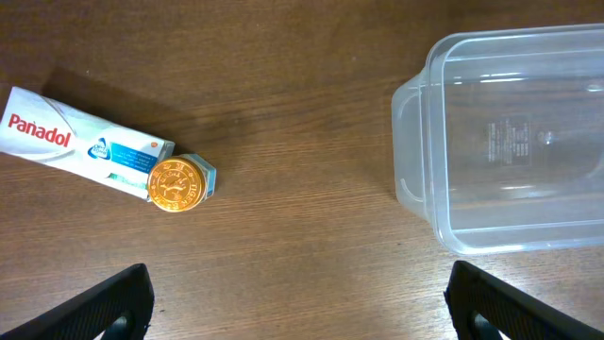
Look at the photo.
fingertip-to-container at 497,110 distance (cm) = 27.5
